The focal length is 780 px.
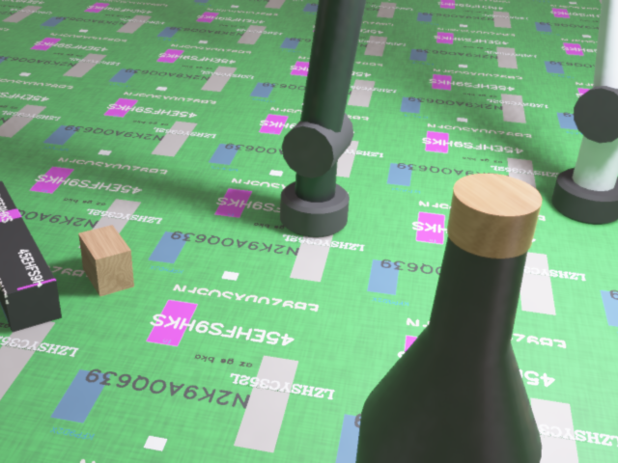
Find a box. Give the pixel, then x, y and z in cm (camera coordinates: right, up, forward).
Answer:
(11, 257), at (-26.3, -2.3, 67.7)

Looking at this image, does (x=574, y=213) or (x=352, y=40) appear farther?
(x=574, y=213)

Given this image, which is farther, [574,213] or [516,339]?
[574,213]

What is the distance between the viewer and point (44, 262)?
0.67 meters

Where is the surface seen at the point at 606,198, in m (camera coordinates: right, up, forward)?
(0.312, 0.035, 0.834)

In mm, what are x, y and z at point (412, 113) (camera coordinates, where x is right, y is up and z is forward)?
(143, 164, 1087)

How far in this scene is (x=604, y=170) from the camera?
2.725ft

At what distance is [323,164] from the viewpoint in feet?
2.48

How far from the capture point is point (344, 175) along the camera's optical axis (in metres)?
0.92

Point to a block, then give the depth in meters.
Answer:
[106, 259], 0.687 meters

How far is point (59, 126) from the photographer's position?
3.287 ft

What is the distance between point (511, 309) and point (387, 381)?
66 millimetres

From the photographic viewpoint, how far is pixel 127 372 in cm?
62.0

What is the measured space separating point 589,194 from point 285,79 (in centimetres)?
51.0

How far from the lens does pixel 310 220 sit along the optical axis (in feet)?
2.59

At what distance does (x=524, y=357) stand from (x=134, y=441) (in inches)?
12.86

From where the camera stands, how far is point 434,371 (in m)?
0.30

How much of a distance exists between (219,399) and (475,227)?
1.245 ft
